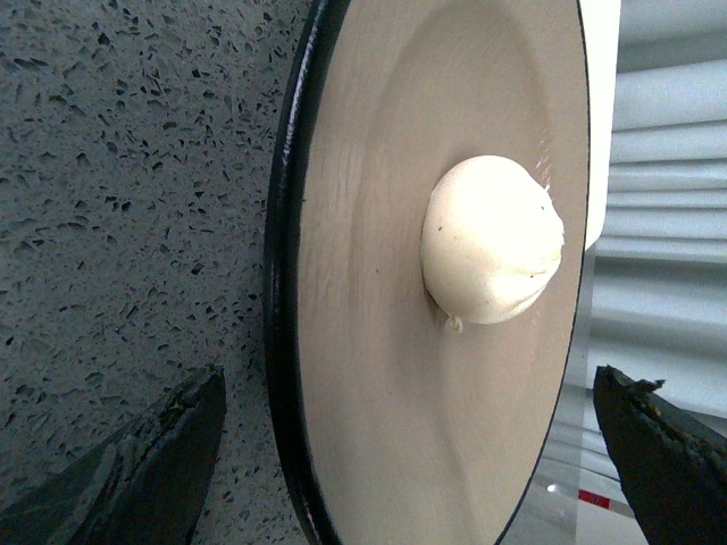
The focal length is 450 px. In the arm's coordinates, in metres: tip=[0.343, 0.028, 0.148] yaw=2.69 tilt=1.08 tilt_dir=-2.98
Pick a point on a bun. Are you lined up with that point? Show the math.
Bun: at (490, 241)
Spot straight below the gripper: (252, 357)
Offset right in the image ≈ 0.042 m
Offset up in the image ≈ 0.034 m
Image right, in the arm's axes = (cos(yaw), sin(yaw)) = (cos(2.69), sin(2.69)) = (-0.900, 0.436)
Image up, in the arm's axes = (-sin(yaw), cos(yaw)) = (-0.436, -0.900)
Move = offset right × image right + offset up × image up = 0.042 × (-0.900, 0.436) + 0.034 × (-0.436, -0.900) = (-0.053, -0.012) m
New position = tip + move = (0.343, 0.028) + (-0.053, -0.012) = (0.290, 0.016) m
Length of the move = √((-0.053)² + (-0.012)²) = 0.054 m
Lined up (within 0.02 m)? 0.054 ≥ 0.02, so no
